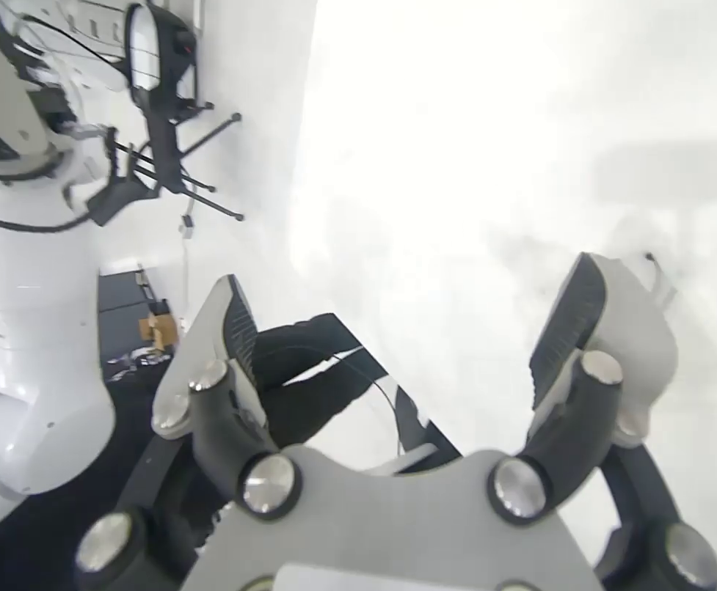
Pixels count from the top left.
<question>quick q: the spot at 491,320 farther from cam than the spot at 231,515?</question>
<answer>yes</answer>
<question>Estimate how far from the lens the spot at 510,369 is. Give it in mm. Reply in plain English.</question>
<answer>284mm or so.</answer>
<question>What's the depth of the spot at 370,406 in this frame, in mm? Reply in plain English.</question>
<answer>About 1801mm.</answer>
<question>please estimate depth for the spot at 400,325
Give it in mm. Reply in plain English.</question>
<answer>I'd say 380mm.</answer>
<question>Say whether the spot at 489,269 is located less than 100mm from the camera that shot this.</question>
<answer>no</answer>
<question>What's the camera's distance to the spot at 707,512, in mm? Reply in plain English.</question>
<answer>202mm from the camera.</answer>
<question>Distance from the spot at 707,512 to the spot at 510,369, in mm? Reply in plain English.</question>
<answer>approx 141mm</answer>
